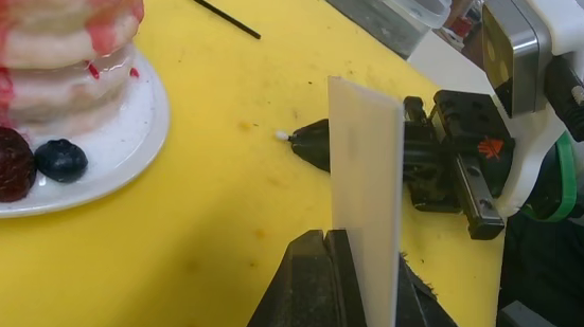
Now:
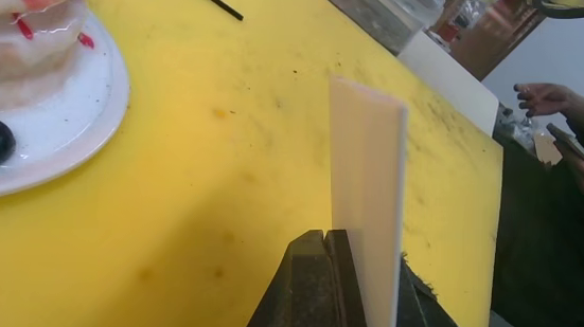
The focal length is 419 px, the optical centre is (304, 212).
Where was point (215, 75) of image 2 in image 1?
[239, 92]
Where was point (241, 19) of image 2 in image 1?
[258, 38]
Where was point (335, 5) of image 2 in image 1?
[345, 15]
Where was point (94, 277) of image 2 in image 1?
[153, 268]
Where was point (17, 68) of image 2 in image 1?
[87, 102]
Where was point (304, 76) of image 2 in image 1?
[318, 86]
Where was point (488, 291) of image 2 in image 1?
[494, 277]
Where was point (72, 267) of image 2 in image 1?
[135, 260]
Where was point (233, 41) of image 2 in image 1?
[253, 59]
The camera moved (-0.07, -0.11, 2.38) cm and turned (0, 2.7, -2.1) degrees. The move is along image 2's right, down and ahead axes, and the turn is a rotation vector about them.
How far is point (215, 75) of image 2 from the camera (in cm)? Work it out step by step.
Match in image 1: (239, 92)
Lens distortion: small
Without the rotation = (239, 92) rotated by (0, -2.7, 2.1) degrees = (223, 88)
Disparity in y = 88 - 75 = 13 px
Pixels from centre = 88 - 212 = -124 px
Depth = (focal length * move down - pixels from centre * move ahead) / disparity = (419 * (-0.11) - (-124) * 2.38) / 13 = (-46.09 - (-295.12)) / 13 = 249.03 / 13 = 19.2 cm
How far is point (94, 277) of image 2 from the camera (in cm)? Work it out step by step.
Match in image 1: (153, 268)
Lens distortion: small
Without the rotation = (153, 268) rotated by (0, -2.7, 2.1) degrees = (128, 263)
Disparity in x = 128 - 94 = 34 px
Pixels from centre = 128 - 304 = -176 px
Depth = (focal length * move right - pixels from centre * move ahead) / disparity = (419 * (-0.07) - (-176) * 2.38) / 34 = (-29.33 - (-418.88)) / 34 = 389.55 / 34 = 11.5 cm
